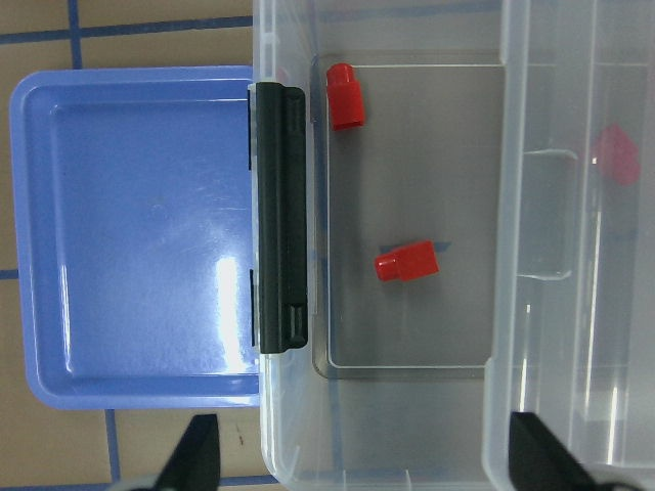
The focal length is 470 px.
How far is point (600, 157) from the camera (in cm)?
47.1
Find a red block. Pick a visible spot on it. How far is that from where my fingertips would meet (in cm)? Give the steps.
Where the fingertips would meet: at (366, 417), depth ≈ 16.0 cm
Red block: at (412, 261), depth ≈ 44.8 cm
Ahead = object depth − fingertip depth = 44.8 − 16.0 = 28.8 cm
Right of the fingertips ≈ 6.5 cm
Down from the fingertips ≈ -4.3 cm
Distance = √(ahead² + right² + down²) = √(28.8² + 6.5² + (-4.3)²) = 29.8 cm
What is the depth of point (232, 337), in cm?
49.3
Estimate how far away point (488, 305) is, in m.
0.486
